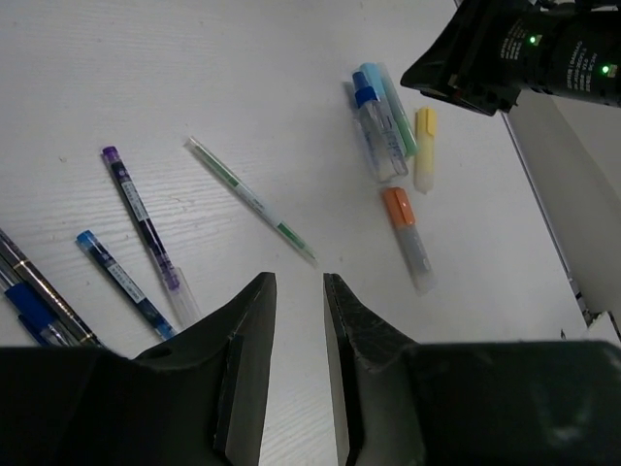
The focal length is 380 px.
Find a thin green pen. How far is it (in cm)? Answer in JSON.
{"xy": [220, 170], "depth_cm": 31.7}
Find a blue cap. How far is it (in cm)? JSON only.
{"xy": [365, 92], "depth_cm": 41.9}
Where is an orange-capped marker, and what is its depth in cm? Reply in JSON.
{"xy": [395, 198], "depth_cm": 41.3}
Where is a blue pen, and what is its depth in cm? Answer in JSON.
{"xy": [46, 329], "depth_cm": 22.1}
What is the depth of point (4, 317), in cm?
21.6
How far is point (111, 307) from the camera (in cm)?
24.7
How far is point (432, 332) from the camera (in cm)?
40.6
